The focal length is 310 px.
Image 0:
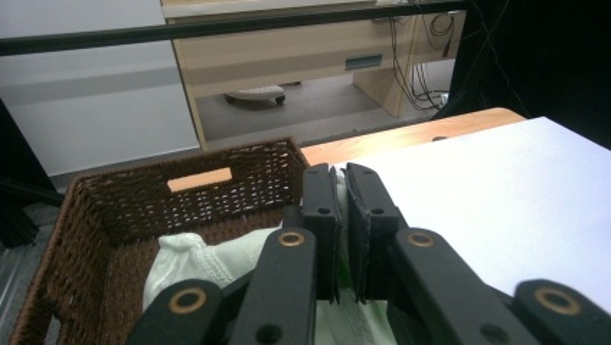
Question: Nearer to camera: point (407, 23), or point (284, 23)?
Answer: point (284, 23)

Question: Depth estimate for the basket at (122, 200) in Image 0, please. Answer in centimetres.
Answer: 38.8cm

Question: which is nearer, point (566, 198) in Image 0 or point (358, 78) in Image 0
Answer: point (566, 198) in Image 0

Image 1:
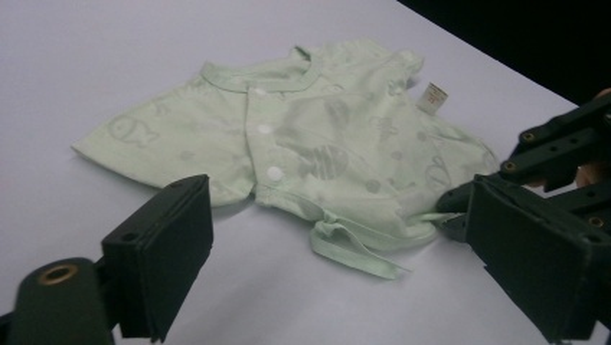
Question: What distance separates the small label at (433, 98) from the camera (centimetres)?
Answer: 27.5cm

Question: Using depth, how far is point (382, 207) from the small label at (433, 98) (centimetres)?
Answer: 14.7cm

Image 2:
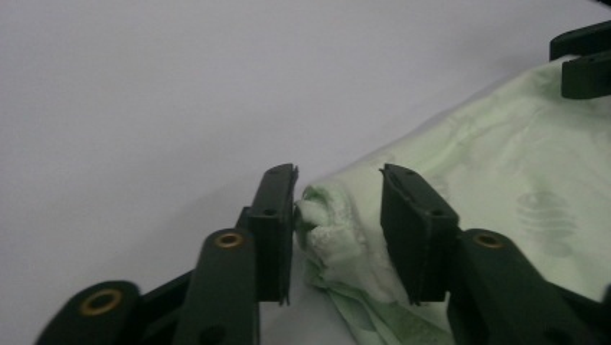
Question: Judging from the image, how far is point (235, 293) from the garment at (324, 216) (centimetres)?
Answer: 4.1cm

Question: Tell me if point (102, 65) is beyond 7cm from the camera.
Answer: yes

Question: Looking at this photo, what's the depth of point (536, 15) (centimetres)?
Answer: 30.4cm

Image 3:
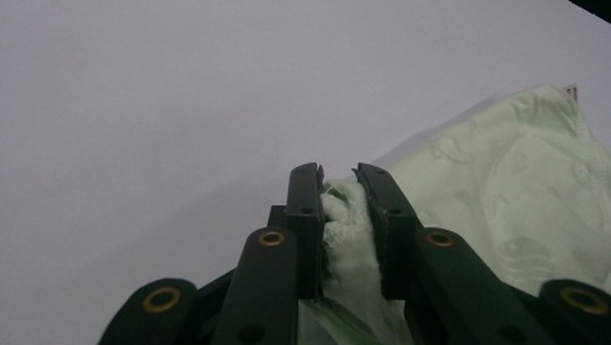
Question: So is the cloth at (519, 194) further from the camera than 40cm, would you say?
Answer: no

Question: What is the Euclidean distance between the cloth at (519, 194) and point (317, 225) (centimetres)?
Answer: 13.4cm

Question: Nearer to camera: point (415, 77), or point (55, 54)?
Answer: point (55, 54)

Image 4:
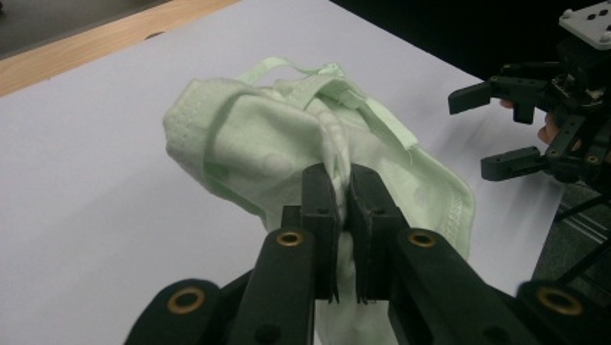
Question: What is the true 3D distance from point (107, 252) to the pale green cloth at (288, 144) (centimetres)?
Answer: 21.5cm

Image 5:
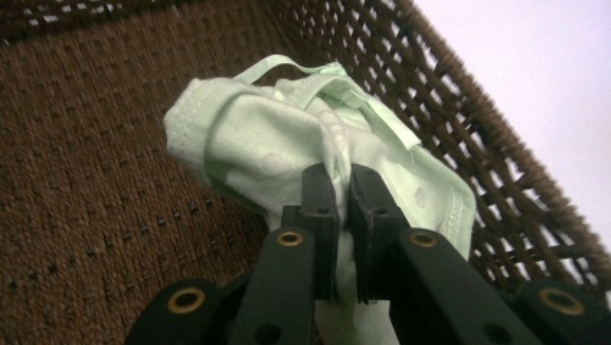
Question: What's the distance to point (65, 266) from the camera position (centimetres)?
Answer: 18.8cm

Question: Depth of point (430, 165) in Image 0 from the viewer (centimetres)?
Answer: 56.1cm

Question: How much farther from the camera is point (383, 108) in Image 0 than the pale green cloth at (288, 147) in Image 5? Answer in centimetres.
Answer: 189.5cm

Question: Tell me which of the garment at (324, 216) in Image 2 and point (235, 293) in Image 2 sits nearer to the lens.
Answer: point (235, 293) in Image 2

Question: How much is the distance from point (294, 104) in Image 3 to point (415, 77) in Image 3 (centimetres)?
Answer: 9.3cm

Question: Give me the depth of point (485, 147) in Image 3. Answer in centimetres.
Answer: 17.2cm

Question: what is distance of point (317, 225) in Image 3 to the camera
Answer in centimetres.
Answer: 7.8cm

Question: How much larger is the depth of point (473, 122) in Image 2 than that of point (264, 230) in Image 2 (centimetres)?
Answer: 9.7cm

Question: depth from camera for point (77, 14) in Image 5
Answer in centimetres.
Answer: 24.7cm

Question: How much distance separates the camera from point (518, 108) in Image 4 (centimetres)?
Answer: 30.9cm

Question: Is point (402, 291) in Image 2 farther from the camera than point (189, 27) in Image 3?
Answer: no

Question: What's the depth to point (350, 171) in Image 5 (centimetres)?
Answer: 10.3cm

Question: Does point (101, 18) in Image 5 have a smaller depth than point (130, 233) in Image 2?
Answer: no

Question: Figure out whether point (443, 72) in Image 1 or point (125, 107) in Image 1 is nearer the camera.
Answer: point (125, 107) in Image 1

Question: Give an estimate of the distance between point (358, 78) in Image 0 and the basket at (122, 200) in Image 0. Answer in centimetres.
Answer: 206.4cm

